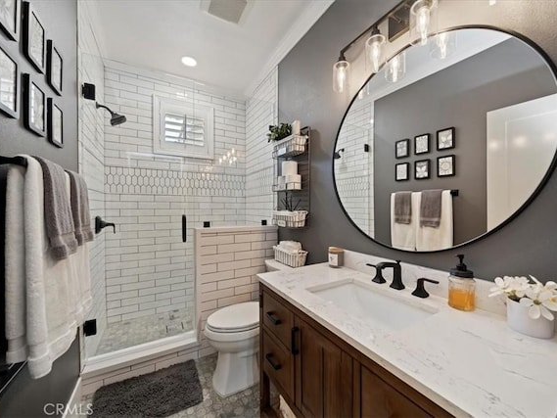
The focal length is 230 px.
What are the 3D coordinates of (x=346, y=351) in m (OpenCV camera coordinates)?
(0.23, 0.49, 0.79)

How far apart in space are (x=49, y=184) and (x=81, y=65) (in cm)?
147

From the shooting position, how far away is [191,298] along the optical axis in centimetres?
226

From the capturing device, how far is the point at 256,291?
2209mm

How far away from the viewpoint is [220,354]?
1.69m

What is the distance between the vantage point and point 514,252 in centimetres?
85

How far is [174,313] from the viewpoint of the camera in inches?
99.4

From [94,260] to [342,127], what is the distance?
7.44 feet

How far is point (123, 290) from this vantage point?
8.14ft

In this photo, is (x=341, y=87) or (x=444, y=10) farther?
(x=341, y=87)

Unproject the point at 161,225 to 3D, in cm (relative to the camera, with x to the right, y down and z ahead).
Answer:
(-128, 18, 255)

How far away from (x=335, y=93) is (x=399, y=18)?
0.54 meters

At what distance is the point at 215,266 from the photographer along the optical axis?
6.71 ft

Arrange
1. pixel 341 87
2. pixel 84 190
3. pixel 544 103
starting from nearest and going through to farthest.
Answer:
1. pixel 544 103
2. pixel 84 190
3. pixel 341 87

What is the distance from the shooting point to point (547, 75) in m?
0.79

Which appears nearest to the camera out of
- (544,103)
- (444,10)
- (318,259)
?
(544,103)

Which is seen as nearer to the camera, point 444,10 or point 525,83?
point 525,83

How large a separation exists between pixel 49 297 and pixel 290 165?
5.38ft

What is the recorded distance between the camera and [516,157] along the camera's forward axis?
0.85 metres

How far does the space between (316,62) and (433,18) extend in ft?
3.11

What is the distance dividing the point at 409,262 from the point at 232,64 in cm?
261

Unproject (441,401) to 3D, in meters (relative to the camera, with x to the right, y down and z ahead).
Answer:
(0.36, 0.42, 0.50)

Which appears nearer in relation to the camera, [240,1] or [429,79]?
[429,79]
